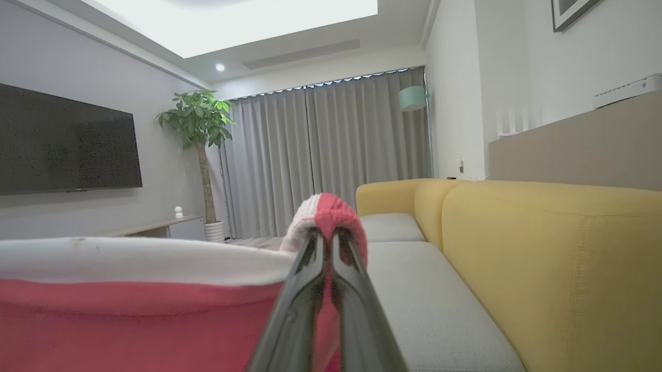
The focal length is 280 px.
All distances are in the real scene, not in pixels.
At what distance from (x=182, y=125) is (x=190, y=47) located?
863 millimetres

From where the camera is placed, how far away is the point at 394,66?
3.642 meters

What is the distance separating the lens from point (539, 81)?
5.042 ft

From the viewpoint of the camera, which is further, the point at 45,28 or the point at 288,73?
the point at 288,73

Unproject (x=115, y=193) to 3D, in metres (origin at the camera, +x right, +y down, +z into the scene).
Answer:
(-1.949, 0.061, 2.437)

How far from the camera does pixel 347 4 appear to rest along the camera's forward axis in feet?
9.075

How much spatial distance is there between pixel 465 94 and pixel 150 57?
10.367ft

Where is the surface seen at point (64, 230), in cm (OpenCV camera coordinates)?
(-201.1, 33.0, 197.0)

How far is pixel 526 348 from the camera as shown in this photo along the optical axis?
576mm

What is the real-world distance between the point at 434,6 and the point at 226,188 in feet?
11.012

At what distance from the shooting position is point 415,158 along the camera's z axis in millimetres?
3658

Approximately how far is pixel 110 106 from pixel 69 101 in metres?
0.438

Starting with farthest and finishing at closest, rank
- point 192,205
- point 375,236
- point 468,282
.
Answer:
point 192,205
point 375,236
point 468,282

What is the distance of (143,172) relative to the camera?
9.079 ft

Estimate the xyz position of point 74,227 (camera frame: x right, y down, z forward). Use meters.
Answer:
(-2.000, 0.320, 2.042)

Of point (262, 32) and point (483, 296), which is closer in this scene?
point (483, 296)

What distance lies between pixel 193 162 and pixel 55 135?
159.8cm

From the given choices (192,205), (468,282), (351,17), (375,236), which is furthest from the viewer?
(192,205)

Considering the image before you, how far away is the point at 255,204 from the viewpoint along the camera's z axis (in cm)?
405.3

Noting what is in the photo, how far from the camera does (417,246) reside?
57.11 inches

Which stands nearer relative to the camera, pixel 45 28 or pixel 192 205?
pixel 45 28

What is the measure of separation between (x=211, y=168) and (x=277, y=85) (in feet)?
4.754

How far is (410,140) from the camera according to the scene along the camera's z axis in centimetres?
366.2
